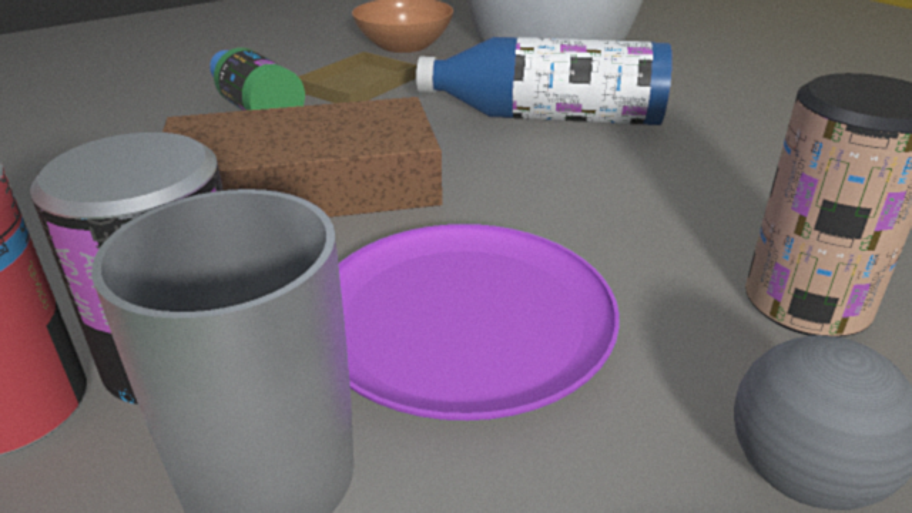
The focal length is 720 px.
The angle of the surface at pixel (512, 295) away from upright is 90°.
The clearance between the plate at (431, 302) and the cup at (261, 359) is 1.4 cm.
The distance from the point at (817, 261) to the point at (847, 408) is 11.7 cm.
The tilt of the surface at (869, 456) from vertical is 26°.
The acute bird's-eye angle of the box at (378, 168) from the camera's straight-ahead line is 79°.
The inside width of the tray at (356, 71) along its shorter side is 6.7 cm.
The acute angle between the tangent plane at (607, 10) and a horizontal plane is 77°.
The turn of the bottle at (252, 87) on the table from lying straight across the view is 51°.
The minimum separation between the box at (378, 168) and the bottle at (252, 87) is 5.4 cm.
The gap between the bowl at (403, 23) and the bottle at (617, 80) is 12.3 cm.
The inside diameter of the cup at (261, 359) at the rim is 7.3 cm.
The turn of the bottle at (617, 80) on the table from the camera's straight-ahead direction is 82°.
